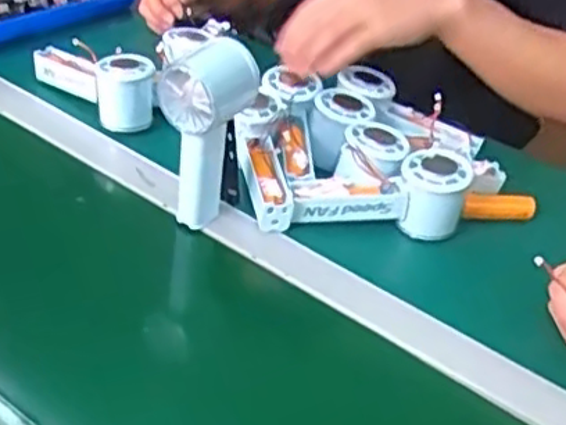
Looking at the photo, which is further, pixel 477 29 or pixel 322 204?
pixel 477 29

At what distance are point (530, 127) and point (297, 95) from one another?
428 mm

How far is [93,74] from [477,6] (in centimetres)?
36.9

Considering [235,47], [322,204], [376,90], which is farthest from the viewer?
[376,90]

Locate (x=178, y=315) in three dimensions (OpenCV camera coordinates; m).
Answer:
(-0.100, 0.098, 0.720)

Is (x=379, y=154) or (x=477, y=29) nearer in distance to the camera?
(x=379, y=154)

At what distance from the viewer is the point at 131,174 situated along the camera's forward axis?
28.27 inches

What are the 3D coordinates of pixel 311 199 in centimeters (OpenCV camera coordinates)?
(2.2, -1.0, 67.6)

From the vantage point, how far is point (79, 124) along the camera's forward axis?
0.801m

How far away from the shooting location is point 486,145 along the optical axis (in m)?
0.789

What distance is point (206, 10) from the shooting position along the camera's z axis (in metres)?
1.032

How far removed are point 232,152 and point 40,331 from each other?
3.037 feet

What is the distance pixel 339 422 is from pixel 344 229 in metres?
0.272

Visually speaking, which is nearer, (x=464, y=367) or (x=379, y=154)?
(x=464, y=367)

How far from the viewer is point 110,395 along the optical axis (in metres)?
1.404

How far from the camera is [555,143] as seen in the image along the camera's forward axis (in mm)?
1625

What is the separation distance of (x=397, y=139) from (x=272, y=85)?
0.456 feet

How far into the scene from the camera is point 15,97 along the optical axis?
822 millimetres

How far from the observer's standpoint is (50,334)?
1.433 metres

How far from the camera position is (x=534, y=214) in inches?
29.24

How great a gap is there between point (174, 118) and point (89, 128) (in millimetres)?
223

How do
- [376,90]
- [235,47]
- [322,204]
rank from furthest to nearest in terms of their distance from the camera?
[376,90]
[322,204]
[235,47]

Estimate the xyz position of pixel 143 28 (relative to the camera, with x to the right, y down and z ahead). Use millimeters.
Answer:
(-185, -237, 1029)
